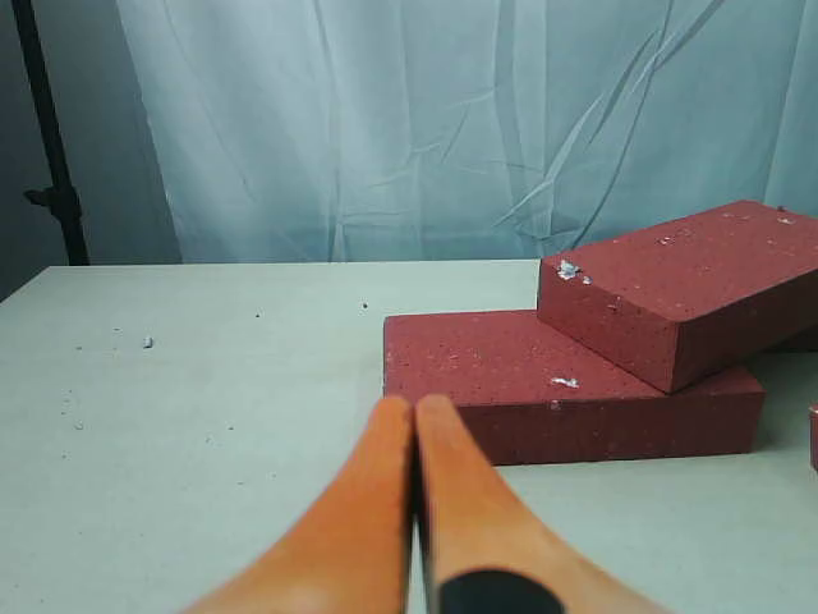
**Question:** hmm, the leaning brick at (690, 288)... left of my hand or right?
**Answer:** Right for the leaning brick at (690, 288).

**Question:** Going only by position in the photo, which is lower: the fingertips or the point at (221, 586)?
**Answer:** The point at (221, 586) is lower in the photo.

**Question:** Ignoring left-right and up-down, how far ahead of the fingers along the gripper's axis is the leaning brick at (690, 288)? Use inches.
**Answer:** Estimated 11.0 inches.

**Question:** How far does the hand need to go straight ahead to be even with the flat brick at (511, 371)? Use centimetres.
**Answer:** About 26.8 centimetres along the axis.

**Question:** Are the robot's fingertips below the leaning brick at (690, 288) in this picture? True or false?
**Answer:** True.

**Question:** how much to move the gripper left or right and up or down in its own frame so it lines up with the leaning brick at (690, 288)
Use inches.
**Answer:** Shift 7.1 inches right and 3.1 inches down.

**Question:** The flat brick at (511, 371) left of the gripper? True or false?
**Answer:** false

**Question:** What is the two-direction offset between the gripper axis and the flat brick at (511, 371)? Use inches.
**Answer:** Shift 2.7 inches right and 5.2 inches down.

